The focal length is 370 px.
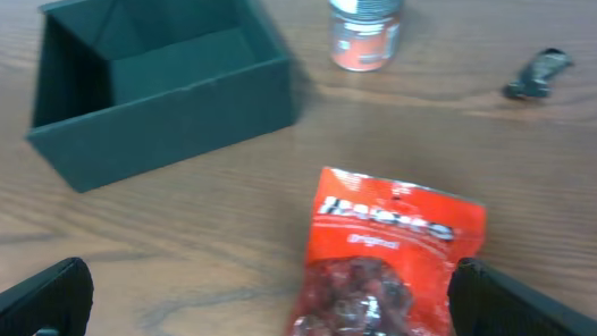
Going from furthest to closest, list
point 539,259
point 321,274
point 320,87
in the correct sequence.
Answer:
point 320,87, point 539,259, point 321,274

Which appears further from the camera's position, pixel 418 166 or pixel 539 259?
pixel 418 166

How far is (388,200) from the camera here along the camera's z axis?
267mm

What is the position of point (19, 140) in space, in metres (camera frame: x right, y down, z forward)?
(-0.279, -0.027, 0.344)

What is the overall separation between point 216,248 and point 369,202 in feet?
0.385

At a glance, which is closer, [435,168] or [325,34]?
[435,168]

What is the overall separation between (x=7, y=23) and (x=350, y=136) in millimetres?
508

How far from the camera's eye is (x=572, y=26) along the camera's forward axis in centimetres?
40.8

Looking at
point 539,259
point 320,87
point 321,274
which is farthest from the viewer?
point 320,87

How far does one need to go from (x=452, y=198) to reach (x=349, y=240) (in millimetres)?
80

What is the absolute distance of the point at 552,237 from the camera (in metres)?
0.272

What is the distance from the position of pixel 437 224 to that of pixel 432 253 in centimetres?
2.9

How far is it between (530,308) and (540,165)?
28.0 centimetres

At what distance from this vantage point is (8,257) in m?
0.272

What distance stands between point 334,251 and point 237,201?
0.096 meters

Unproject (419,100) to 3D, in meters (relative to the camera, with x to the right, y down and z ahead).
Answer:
(0.113, -0.064, 0.354)

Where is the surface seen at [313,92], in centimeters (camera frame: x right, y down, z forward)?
(1.5, -7.5, 36.6)

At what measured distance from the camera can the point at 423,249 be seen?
0.757ft

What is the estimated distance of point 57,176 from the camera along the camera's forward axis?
0.316 m

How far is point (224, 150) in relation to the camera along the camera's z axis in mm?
327

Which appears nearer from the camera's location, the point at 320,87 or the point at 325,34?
the point at 320,87

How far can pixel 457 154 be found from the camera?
12.45 inches

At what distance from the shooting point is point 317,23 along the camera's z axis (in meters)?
0.435
